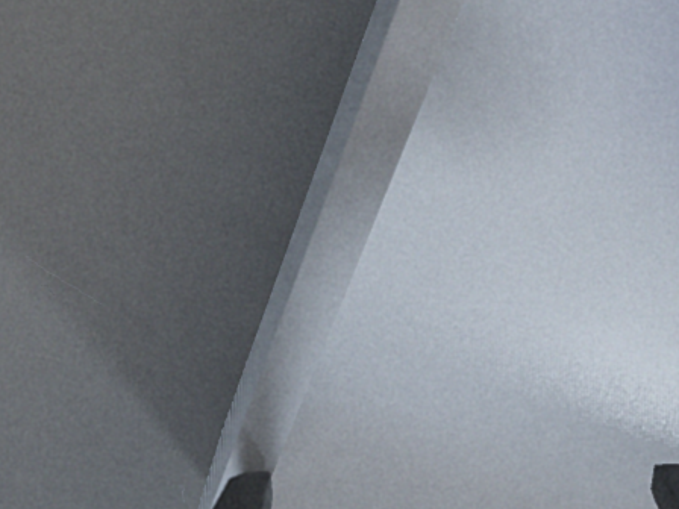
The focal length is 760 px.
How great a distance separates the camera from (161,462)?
215 millimetres

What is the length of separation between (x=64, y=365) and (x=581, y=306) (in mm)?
134

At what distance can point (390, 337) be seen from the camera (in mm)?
192

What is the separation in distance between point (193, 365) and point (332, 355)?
37 mm

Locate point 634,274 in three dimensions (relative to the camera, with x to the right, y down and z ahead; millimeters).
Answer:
(72, 5, 181)

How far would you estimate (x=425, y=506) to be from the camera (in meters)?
0.21

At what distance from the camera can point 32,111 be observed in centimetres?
17.6

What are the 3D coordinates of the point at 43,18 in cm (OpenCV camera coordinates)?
(-6.3, -5.1, 16.7)

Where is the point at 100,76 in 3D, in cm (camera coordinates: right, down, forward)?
(-5.3, -3.9, 17.2)

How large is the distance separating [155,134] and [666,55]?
0.12 meters

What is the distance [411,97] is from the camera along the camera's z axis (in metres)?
0.09

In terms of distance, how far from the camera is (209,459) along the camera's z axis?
0.701ft

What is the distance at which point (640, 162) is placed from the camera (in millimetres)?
170

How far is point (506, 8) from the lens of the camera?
0.16 m

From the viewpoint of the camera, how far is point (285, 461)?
20.9cm

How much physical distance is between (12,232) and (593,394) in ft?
0.49
